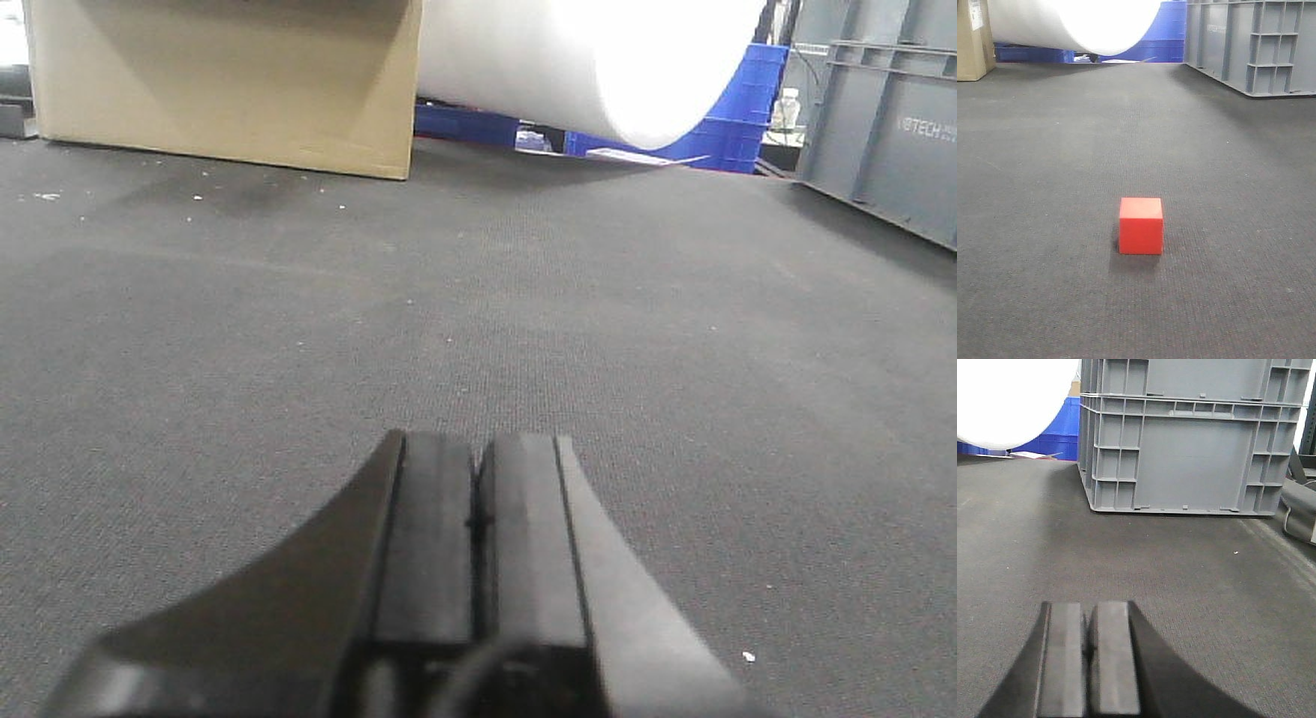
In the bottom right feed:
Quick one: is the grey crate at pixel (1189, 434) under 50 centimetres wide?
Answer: yes
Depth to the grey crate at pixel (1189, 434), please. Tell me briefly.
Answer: Somewhere near 72.4 centimetres.
